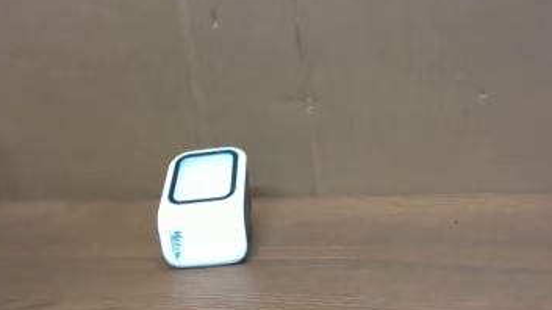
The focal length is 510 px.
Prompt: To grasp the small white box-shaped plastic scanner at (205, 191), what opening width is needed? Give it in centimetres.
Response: about 9.2 cm

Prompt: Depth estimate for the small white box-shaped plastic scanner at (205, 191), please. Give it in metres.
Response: about 0.529 m

